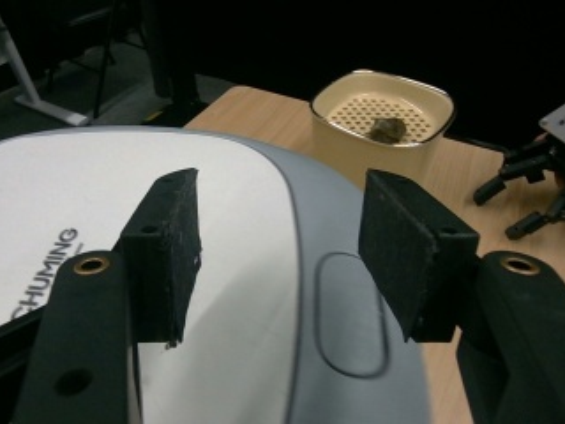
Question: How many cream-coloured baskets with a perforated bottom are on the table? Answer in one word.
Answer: One

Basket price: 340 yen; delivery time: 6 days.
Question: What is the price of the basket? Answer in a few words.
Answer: 340 yen

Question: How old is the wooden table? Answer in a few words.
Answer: Can't tell from the photo.

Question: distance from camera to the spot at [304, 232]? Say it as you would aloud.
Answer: fourteen centimetres

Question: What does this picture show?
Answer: Two black gripper fingers reach over a white and grey object with lettering on it, with a cream basket holding a small dark item on a wooden table behind.

